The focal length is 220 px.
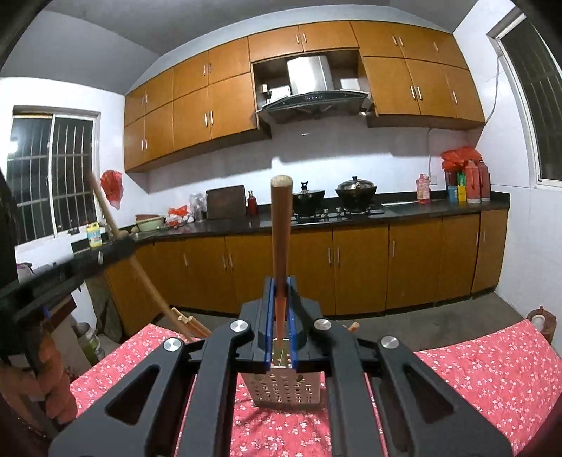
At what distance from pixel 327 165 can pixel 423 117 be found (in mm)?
967

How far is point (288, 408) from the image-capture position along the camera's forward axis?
300mm

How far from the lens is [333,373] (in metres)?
0.055

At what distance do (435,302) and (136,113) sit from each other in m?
3.403

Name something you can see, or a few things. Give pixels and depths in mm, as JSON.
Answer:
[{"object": "perforated utensil holder", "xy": [286, 390], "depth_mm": 286}]

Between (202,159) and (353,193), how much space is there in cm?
154.3

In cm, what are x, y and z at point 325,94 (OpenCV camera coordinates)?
(31.8, -94.5, 129.3)

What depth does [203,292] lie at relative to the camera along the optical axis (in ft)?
5.584

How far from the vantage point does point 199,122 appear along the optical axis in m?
1.617

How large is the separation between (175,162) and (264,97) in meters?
1.219

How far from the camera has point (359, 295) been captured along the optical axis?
55.99 inches

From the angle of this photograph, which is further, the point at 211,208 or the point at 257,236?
the point at 211,208

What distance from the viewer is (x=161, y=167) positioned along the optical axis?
7.281ft

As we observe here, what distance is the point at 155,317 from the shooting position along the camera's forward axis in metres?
1.617

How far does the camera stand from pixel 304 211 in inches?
63.42

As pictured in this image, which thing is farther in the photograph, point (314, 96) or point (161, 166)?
point (161, 166)

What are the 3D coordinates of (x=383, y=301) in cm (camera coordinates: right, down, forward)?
(75.4, 53.0, 139.7)

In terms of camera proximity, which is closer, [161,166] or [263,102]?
[263,102]
